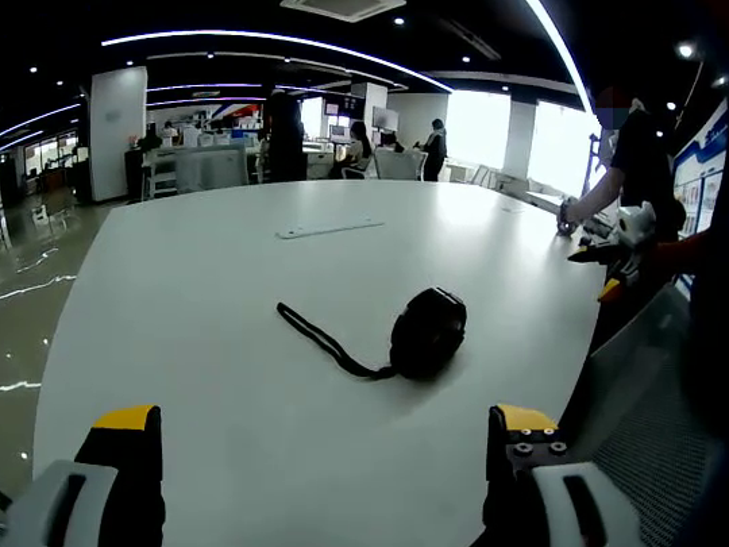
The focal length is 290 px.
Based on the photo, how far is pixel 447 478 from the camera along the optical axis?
18.5 cm

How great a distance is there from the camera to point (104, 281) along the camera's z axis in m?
0.343

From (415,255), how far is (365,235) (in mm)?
138

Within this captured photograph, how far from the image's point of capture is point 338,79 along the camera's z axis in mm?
6431

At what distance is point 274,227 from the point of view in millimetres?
643

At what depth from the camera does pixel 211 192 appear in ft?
3.078

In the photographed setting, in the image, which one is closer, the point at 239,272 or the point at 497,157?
the point at 239,272

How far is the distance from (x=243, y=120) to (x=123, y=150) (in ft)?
8.903

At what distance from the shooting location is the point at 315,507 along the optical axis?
154mm

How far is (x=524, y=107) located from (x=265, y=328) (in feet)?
20.371

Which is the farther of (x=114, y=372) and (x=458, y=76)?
(x=458, y=76)

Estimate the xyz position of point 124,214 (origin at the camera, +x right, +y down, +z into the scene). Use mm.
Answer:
(-778, -205, 674)

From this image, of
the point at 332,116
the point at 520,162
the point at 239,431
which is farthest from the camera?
the point at 520,162

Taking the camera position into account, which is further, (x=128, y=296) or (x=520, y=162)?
(x=520, y=162)

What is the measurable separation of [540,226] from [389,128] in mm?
4146

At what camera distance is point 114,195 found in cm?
347.3

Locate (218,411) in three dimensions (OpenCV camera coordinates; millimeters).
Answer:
(-130, 125, 211)

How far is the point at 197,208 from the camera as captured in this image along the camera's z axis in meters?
0.749

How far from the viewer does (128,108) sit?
124.18 inches

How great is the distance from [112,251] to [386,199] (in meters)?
0.919

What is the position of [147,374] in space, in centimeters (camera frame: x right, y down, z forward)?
(-22.5, 10.6, 22.1)

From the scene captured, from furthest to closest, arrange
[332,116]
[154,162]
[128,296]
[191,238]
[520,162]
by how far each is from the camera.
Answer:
[520,162] → [332,116] → [154,162] → [191,238] → [128,296]

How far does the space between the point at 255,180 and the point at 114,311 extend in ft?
10.811
